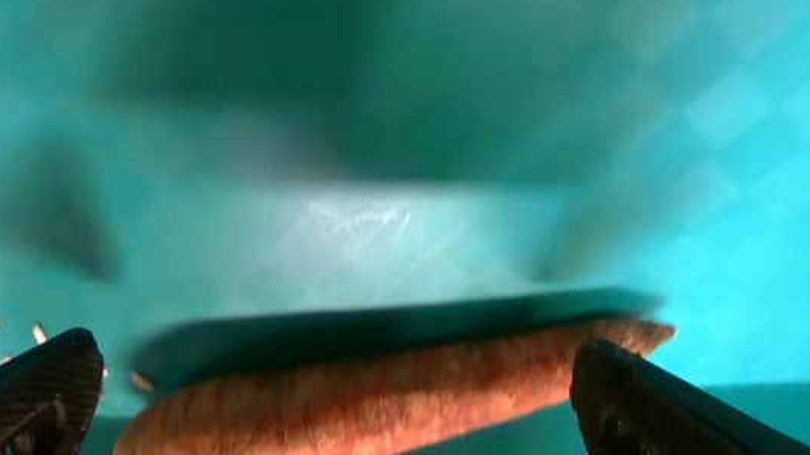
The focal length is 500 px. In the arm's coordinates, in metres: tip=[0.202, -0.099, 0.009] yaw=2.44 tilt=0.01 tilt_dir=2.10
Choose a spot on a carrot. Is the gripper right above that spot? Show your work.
Carrot: at (386, 403)
Going straight down, the gripper lands at: (333, 300)
Gap right in the image ≈ 0.010 m
Gap up in the image ≈ -0.014 m
Image right, in the arm's axes = (cos(yaw), sin(yaw)) = (cos(2.44), sin(2.44)) = (-0.764, 0.645)
Image up, in the arm's axes = (-sin(yaw), cos(yaw)) = (-0.645, -0.764)
Move = gap right × image right + gap up × image up = 0.010 × (-0.764, 0.645) + (-0.014) × (-0.645, -0.764) = (0.001, 0.017) m
New position = tip + move = (0.202, -0.099) + (0.001, 0.017) = (0.203, -0.082) m
Length of the move = √(0.001² + 0.017²) = 0.017 m
Lined up (within 0.02 m)? 0.017 < 0.02, so yes
